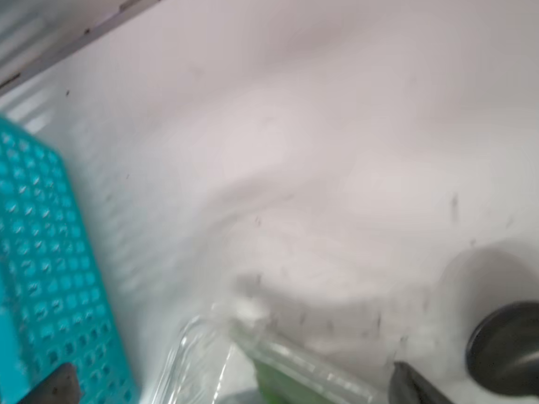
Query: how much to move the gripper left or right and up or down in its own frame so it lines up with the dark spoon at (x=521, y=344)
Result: Shift 13.2 cm right and 3.3 cm down.
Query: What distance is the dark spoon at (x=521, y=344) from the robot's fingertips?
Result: 14.2 cm in a straight line.
